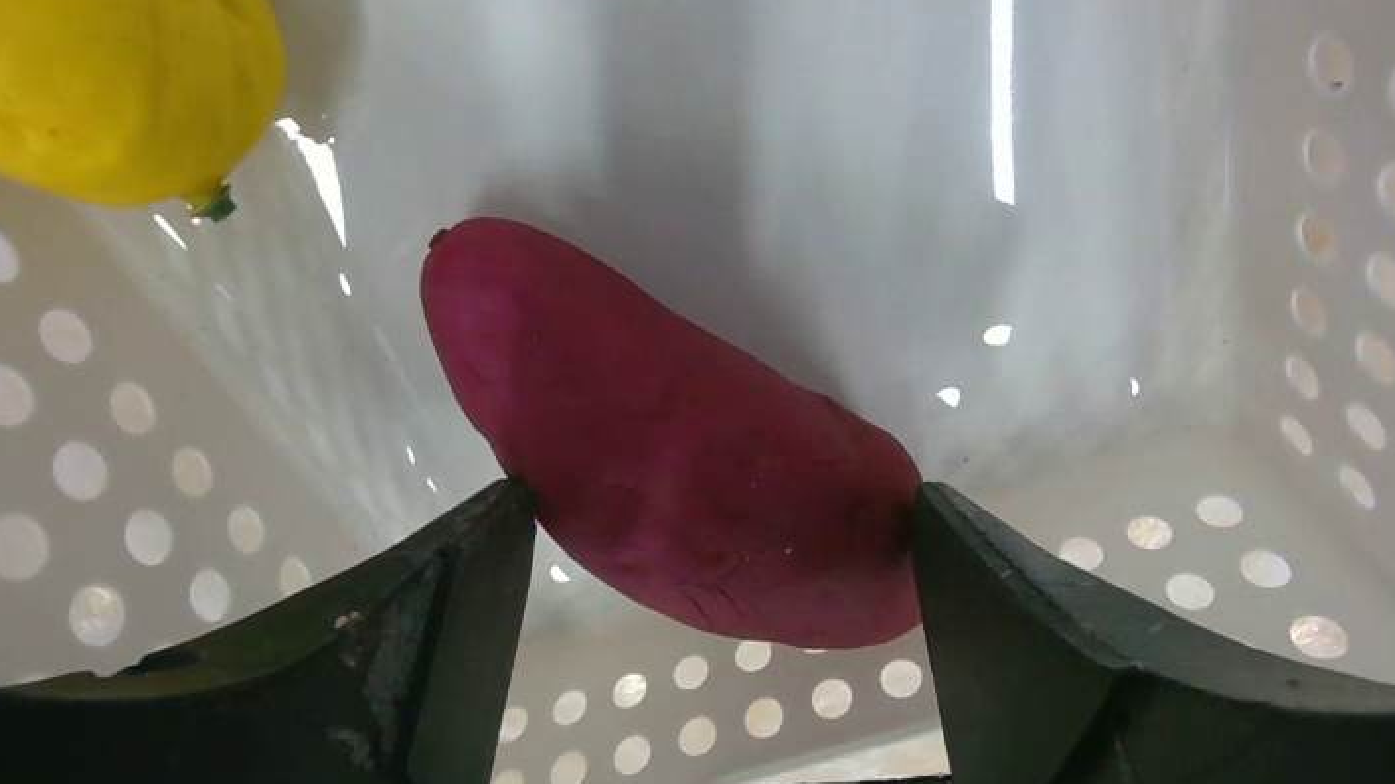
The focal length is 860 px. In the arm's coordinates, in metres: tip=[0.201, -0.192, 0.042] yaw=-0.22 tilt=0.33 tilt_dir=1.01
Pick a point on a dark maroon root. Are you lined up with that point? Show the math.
Dark maroon root: pixel (694, 453)
Where the gripper would land: (715, 503)
Gap right in the picture ~ -0.004 m
Gap up in the picture ~ 0.020 m
Picture right, in the arm's axes = (cos(yaw), sin(yaw)) = (cos(-0.22), sin(-0.22)) = (0.976, -0.218)
Picture up, in the arm's axes = (-sin(yaw), cos(yaw)) = (0.218, 0.976)
Move = gap right * picture right + gap up * picture up = -0.004 * (0.976, -0.218) + 0.020 * (0.218, 0.976) = (0.000, 0.020) m
Goal = tip + move = (0.201, -0.192) + (0.000, 0.020) = (0.201, -0.172) m
Length of the move = sqrt(0.000**2 + 0.020**2) = 0.02000 m
Lined up (within 0.02 m)? 0.02000 >= 0.02, so no
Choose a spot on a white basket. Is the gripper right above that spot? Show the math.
White basket: pixel (1247, 314)
Where the gripper would land: (715, 503)
Gap right in the picture ~ 0.108 m
Gap up in the picture ~ 0.020 m
Picture right, in the arm's axes = (cos(yaw), sin(yaw)) = (cos(-0.22), sin(-0.22)) = (0.976, -0.218)
Picture up, in the arm's axes = (-sin(yaw), cos(yaw)) = (0.218, 0.976)
Move = gap right * picture right + gap up * picture up = 0.108 * (0.976, -0.218) + 0.020 * (0.218, 0.976) = (0.110, -0.004) m
Goal = tip + move = (0.201, -0.192) + (0.110, -0.004) = (0.311, -0.196) m
Length of the move = sqrt(0.110**2 + (-0.004)**2) = 0.110 m
Lined up (within 0.02 m)? 0.110 >= 0.02, so no
